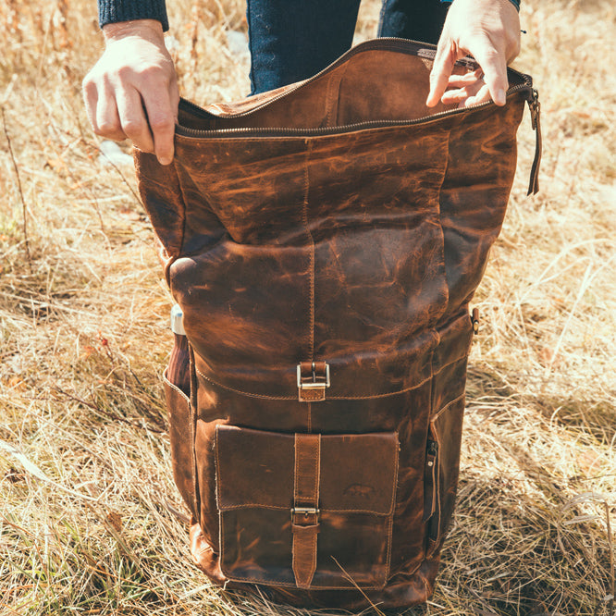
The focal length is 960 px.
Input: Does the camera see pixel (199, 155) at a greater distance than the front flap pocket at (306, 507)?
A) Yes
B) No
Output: B)
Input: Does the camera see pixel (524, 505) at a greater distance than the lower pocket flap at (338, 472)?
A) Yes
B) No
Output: A)
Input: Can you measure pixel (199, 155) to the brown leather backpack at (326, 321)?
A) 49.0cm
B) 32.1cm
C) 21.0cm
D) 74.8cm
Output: C)
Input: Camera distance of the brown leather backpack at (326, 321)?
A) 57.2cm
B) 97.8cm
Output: B)
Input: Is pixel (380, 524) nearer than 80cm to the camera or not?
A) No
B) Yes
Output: A)
